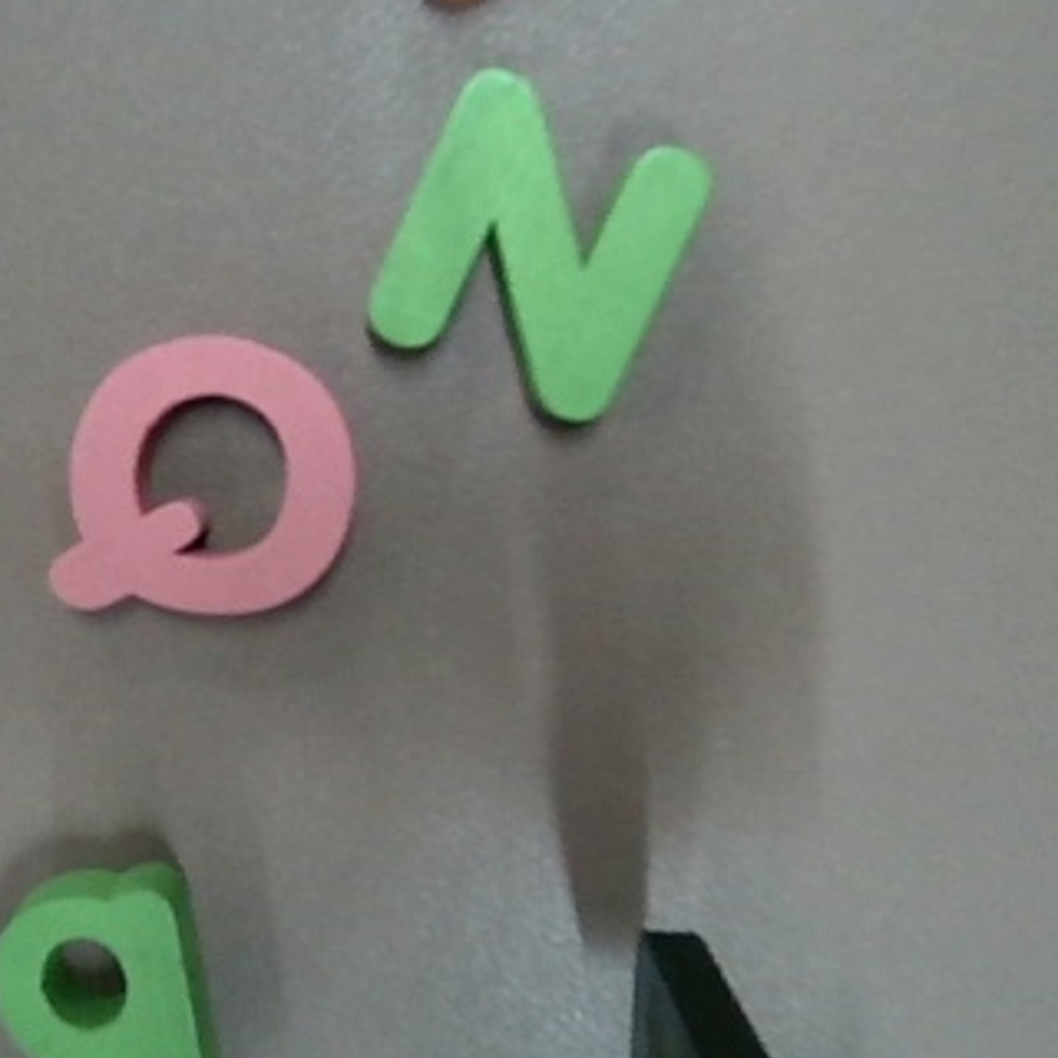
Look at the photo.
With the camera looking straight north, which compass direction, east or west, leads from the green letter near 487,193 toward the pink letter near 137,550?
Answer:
west
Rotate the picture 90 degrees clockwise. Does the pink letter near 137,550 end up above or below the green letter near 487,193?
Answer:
above
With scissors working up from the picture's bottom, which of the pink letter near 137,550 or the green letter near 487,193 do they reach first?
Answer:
the pink letter
